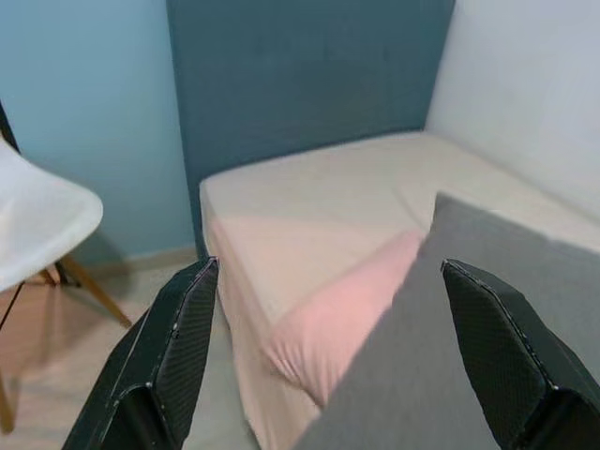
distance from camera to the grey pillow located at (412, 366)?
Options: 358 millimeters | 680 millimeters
358 millimeters
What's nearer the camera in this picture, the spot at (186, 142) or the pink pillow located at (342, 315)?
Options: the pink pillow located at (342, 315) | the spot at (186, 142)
the pink pillow located at (342, 315)
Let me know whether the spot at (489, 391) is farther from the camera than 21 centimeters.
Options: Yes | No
No
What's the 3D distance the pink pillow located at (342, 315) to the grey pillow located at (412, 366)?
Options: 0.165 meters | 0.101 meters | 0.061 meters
0.165 meters
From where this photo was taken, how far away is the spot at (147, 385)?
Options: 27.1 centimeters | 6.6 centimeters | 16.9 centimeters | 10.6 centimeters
6.6 centimeters
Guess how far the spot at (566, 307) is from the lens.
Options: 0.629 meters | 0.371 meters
0.371 meters
